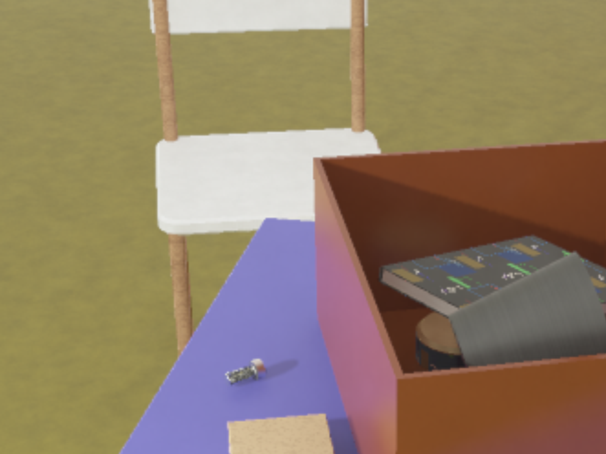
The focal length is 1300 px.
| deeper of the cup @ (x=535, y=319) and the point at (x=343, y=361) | point at (x=343, y=361) |
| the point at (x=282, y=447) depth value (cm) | 104.9 |
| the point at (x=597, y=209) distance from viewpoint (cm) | 128.0 |
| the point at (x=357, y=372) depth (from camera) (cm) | 104.2 |
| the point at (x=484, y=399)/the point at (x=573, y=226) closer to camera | point at (x=484, y=399) |
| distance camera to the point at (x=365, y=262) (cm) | 127.1 |
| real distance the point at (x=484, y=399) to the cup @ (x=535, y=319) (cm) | 7.4 |
